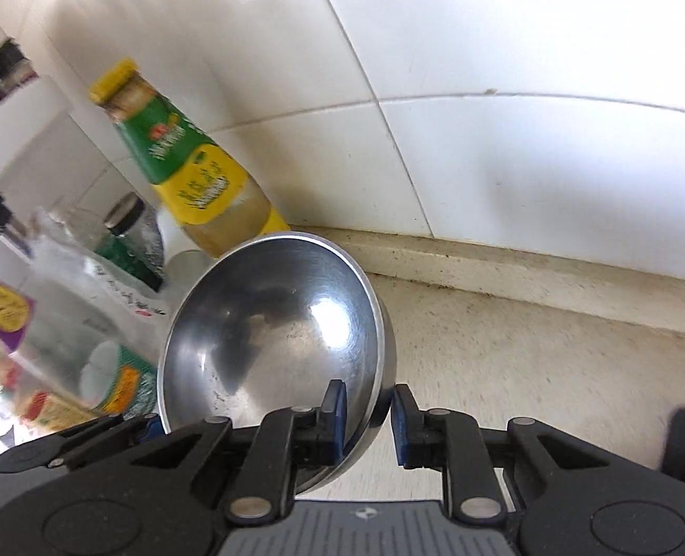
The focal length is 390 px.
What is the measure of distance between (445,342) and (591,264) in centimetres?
12.7

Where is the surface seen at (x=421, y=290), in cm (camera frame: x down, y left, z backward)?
(1.0, -6.8, -33.3)

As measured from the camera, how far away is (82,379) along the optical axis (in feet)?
0.783

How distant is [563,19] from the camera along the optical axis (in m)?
0.123

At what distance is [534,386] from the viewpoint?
0.790 feet

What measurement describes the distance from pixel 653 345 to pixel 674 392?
0.040 metres

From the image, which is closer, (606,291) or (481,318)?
(606,291)

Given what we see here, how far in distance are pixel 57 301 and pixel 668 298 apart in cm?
43.2

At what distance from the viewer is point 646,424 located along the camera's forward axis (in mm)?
185

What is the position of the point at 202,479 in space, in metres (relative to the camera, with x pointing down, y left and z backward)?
(0.037, 0.027, -0.063)

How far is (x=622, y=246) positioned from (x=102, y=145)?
1.958ft

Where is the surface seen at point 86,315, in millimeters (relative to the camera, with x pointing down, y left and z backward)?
(27, 205, -263)

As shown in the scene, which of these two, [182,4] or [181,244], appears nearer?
[182,4]

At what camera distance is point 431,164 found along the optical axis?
242 millimetres

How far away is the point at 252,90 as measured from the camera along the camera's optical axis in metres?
0.257

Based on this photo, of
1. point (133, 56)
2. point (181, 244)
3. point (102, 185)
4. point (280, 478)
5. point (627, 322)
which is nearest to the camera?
point (280, 478)

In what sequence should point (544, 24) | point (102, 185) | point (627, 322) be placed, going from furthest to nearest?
point (102, 185), point (627, 322), point (544, 24)

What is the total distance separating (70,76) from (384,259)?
423mm

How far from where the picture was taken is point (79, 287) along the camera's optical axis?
27.2 cm

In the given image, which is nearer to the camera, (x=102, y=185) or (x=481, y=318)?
(x=481, y=318)

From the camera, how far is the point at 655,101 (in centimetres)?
12.5

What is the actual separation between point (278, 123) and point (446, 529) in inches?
11.11

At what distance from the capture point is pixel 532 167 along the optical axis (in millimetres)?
202
